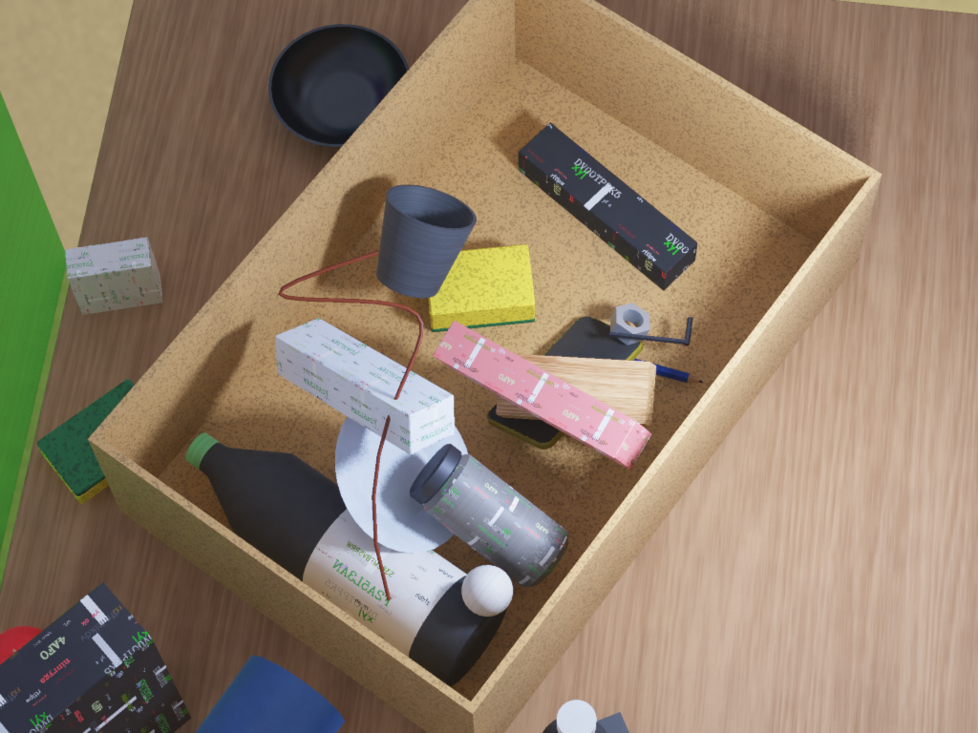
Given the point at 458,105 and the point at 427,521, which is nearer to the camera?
the point at 427,521

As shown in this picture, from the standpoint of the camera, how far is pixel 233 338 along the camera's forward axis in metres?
2.060

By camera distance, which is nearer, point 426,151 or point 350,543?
point 350,543

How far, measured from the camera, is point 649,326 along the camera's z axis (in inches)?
84.59

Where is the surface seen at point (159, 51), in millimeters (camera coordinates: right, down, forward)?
(-325, -312, 2286)

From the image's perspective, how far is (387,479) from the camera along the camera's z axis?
1997 mm

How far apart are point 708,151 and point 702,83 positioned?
0.108 metres

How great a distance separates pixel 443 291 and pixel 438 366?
71mm

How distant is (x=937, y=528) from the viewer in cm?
206.5

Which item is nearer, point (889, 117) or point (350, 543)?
point (350, 543)

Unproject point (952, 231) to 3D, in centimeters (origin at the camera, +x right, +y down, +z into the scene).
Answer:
(43.8, -12.8, 218.7)

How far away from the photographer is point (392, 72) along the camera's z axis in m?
2.252

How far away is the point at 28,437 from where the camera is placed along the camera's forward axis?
117.61 inches

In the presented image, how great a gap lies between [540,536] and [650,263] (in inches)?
12.27

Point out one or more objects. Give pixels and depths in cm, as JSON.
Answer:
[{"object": "hex key", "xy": [659, 339], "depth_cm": 208.3}]

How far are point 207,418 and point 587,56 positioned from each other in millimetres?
491

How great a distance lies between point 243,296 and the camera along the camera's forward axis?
2.024 m

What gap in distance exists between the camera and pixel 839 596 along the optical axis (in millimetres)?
2040
